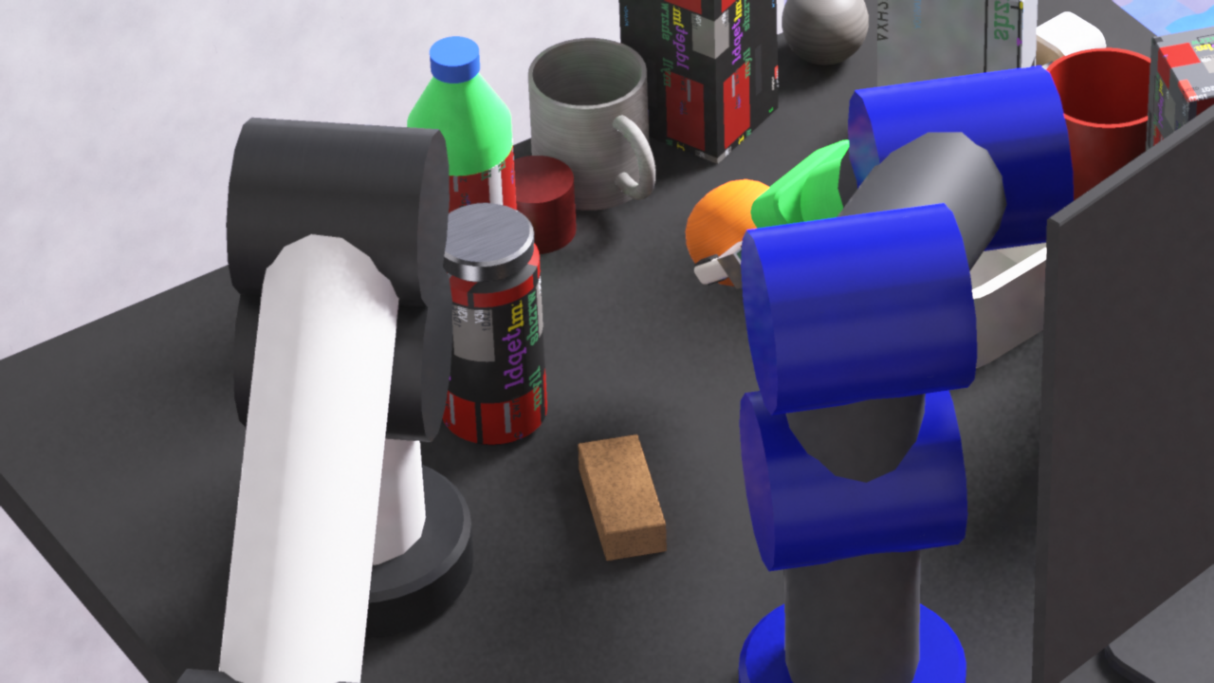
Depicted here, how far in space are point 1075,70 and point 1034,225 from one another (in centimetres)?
38.9

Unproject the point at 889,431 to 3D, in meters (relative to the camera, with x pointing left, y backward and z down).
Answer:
(-0.146, -2.472, 0.046)

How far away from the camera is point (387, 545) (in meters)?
2.700

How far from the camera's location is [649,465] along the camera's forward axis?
110.81 inches

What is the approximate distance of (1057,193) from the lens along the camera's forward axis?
2557 mm

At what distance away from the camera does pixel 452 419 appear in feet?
9.273

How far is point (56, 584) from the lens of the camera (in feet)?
11.430

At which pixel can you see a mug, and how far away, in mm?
(594, 119), 2956 mm

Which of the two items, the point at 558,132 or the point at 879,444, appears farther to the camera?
the point at 558,132

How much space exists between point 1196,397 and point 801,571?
0.806 feet

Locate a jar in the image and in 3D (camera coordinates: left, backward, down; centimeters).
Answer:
(494,326), at (6.5, -276.7, -0.9)

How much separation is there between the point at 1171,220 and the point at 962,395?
51.9 centimetres

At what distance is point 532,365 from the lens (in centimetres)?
280.2

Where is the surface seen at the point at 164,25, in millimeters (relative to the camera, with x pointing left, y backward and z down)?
(302, -3252, -216)

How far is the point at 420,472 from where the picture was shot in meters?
2.708

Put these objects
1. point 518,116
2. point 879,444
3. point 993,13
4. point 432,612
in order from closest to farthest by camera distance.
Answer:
point 879,444 → point 432,612 → point 993,13 → point 518,116

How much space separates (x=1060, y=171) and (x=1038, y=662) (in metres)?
0.273

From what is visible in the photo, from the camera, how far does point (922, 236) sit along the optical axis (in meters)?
2.421

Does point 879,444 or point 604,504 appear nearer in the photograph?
point 879,444
